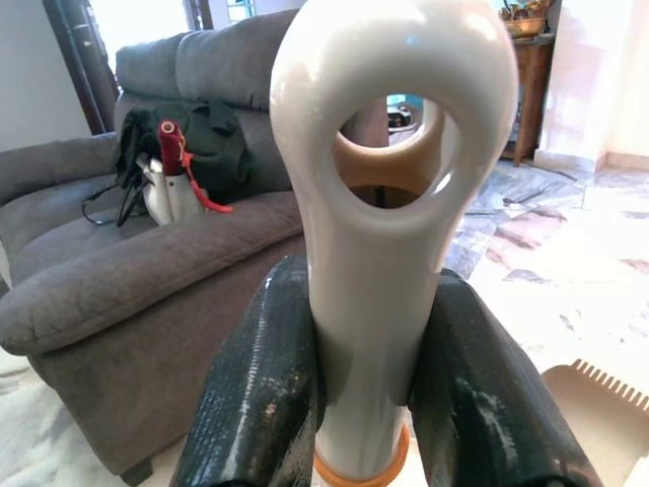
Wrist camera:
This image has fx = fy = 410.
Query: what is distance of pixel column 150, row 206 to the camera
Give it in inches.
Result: The depth is 41 in.
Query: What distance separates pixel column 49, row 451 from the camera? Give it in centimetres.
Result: Estimated at 98 cm.
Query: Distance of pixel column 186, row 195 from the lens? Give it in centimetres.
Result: 93 cm, roughly.
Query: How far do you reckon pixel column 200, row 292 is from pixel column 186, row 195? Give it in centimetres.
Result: Somewhere around 25 cm.
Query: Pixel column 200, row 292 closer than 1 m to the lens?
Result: Yes
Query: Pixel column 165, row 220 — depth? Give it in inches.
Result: 39 in, roughly.
